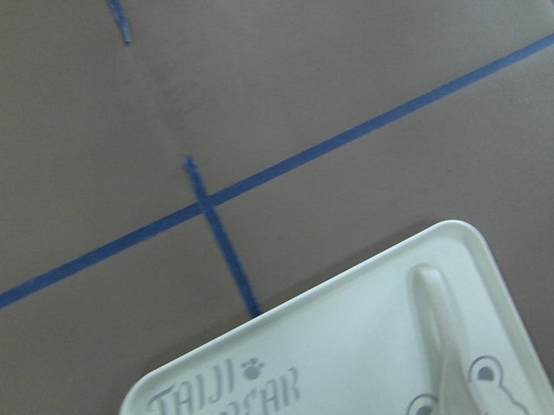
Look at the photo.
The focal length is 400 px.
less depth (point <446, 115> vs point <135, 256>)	Point <135, 256>.
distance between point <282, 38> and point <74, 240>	0.235 m.
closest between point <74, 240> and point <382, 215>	Point <74, 240>.
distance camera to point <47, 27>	0.312 m.
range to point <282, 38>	0.347 m.
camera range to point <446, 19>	0.378 m.
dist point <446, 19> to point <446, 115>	0.095 m.
